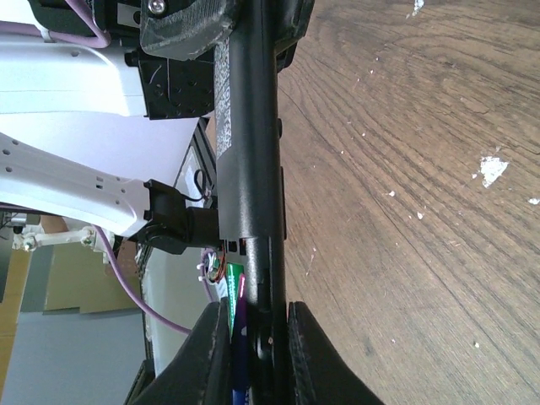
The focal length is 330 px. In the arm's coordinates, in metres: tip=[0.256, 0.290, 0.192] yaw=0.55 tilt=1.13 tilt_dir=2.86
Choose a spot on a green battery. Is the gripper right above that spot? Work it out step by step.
Green battery: at (233, 273)
Going straight down, the gripper lands at: (523, 312)
Gap right in the picture ~ -0.006 m
Gap up in the picture ~ 0.014 m
Picture right, in the arm's axes = (cos(yaw), sin(yaw)) = (cos(0.55), sin(0.55)) = (0.853, 0.523)
Picture up, in the arm's axes = (-sin(yaw), cos(yaw)) = (-0.523, 0.853)
Move = gap right * picture right + gap up * picture up = -0.006 * (0.853, 0.523) + 0.014 * (-0.523, 0.853) = (-0.012, 0.009) m
Goal = tip + move = (0.256, 0.290) + (-0.012, 0.009) = (0.244, 0.299) m
Distance to move = sqrt((-0.012)**2 + 0.009**2) = 0.015 m
Lined up (within 0.02 m)? 0.015 < 0.02, so yes
